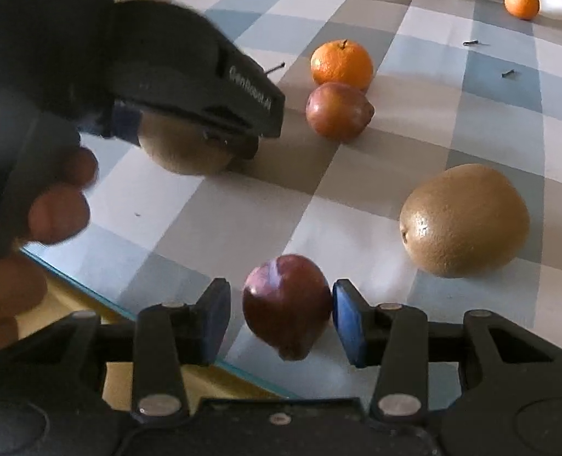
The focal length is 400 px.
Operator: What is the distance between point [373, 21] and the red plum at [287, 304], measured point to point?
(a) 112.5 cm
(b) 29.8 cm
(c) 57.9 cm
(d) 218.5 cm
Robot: b
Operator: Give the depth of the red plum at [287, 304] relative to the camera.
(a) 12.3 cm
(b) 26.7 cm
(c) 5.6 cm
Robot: a
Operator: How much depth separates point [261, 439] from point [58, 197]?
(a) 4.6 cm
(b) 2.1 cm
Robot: a
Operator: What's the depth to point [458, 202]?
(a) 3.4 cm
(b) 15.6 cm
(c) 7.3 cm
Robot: b
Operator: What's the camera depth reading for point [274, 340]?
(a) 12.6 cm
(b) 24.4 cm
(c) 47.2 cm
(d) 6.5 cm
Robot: a
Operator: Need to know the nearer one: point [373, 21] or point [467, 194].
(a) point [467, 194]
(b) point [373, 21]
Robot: a
